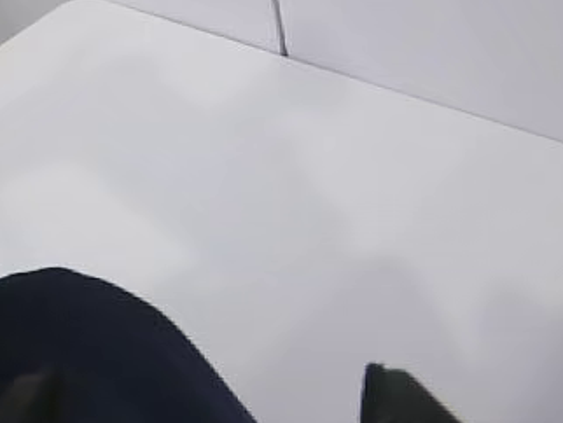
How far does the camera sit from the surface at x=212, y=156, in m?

0.628 m

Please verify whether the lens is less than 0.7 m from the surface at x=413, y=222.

Yes

